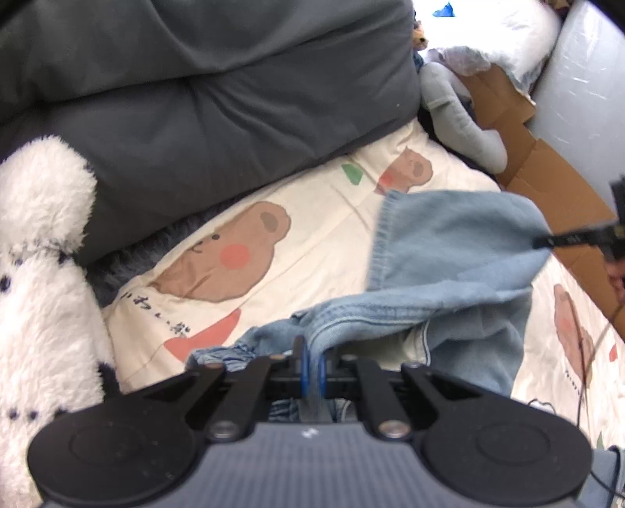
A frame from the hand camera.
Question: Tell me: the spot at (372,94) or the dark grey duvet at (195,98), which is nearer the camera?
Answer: the dark grey duvet at (195,98)

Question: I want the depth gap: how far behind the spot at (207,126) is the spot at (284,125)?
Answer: approximately 71 millimetres

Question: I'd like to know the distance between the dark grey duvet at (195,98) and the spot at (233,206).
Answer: approximately 168 millimetres

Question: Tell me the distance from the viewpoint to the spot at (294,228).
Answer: approximately 408 millimetres

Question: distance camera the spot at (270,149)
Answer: approximately 386 millimetres

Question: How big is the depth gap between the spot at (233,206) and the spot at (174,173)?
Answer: approximately 104 millimetres

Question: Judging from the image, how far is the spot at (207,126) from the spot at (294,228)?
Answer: approximately 184 millimetres

